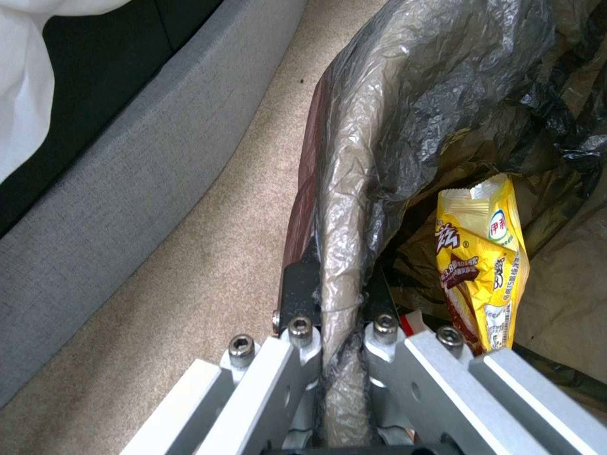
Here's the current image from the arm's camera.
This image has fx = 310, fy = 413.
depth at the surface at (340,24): 85.6cm
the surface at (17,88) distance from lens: 25.6cm
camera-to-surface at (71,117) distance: 36.5cm
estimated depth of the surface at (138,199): 48.0cm
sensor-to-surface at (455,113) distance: 13.9cm
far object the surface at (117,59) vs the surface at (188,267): The surface at (188,267)
